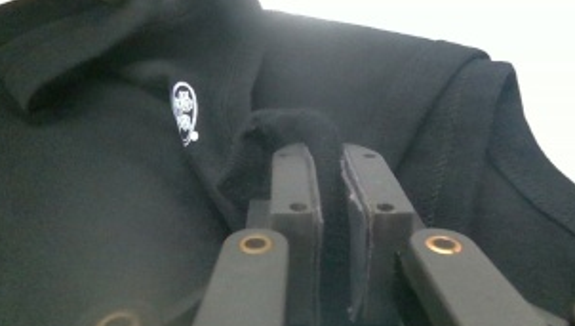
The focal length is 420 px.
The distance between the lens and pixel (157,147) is 7 inches.
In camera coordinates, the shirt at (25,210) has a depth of 6 inches.
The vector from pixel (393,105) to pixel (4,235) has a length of 6 inches.
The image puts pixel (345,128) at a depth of 6 inches.
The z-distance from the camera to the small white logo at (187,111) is 7 inches.
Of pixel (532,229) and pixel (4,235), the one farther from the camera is pixel (4,235).
